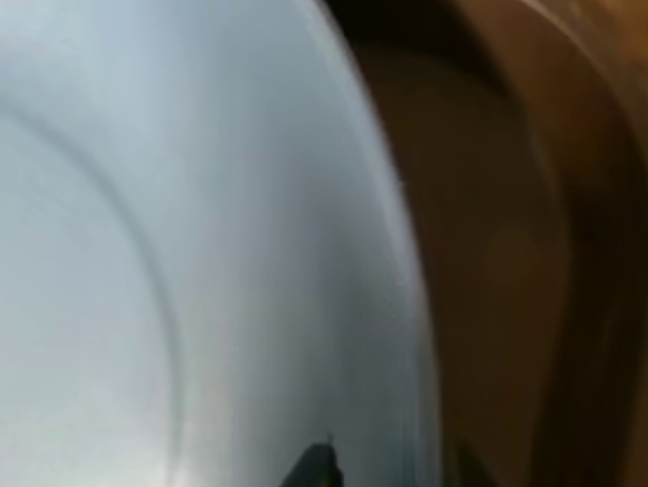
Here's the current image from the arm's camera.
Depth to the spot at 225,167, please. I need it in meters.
The distance between the lens and the spot at 225,167 is 0.119 meters.

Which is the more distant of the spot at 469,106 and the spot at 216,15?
As for the spot at 469,106 and the spot at 216,15, the farther away is the spot at 469,106.

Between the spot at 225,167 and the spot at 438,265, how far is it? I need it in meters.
Measured in 3D, the distance from the spot at 438,265 to the spot at 225,167 is 0.039 meters.

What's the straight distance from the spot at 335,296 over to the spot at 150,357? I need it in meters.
Going straight from the spot at 335,296 to the spot at 150,357 covers 0.037 meters.

